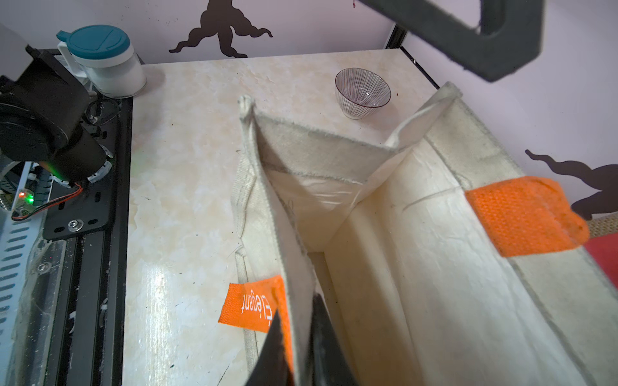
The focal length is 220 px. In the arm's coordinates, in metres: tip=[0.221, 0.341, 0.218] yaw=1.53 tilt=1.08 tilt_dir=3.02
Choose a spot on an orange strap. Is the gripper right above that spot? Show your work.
Orange strap: at (531, 223)
Where the gripper would land: (302, 309)
Offset right in the picture ~ 0.116 m
Offset up in the picture ~ 0.038 m
Picture right, in the arm's axes = (cos(yaw), sin(yaw)) = (cos(1.53), sin(1.53)) = (0.041, 0.999)
Picture up, in the arm's axes = (-sin(yaw), cos(yaw)) = (-0.999, 0.041)
Move = offset right * picture right + offset up * picture up = 0.116 * (0.041, 0.999) + 0.038 * (-0.999, 0.041) = (-0.033, 0.117) m
Goal = tip + move = (0.221, 0.341) + (-0.033, 0.117) = (0.188, 0.458) m
Distance to move = sqrt((-0.033)**2 + 0.117**2) = 0.122 m
Lined up (within 0.02 m)? 0.122 >= 0.02, so no
